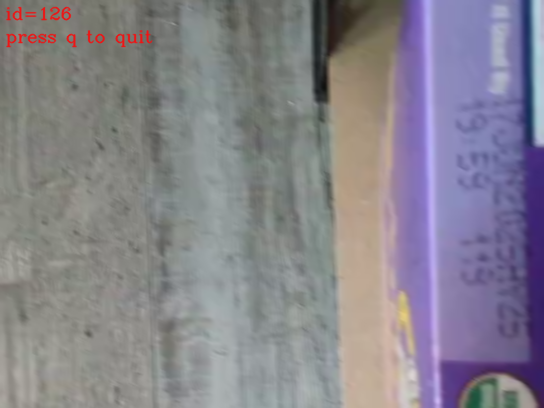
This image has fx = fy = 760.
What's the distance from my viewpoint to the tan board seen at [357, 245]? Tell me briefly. Approximately 11.8 inches.
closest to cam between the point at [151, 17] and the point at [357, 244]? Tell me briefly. Closer: the point at [357, 244]
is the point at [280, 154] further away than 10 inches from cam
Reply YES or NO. YES.
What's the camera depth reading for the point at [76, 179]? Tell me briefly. 14.9 inches.
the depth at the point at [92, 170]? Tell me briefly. About 14.9 inches from the camera.
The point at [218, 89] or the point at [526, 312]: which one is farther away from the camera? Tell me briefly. That's the point at [218, 89].
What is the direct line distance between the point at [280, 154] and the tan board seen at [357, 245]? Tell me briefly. Close to 3.5 inches.
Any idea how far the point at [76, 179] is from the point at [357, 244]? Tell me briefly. Estimated: 6.0 inches.
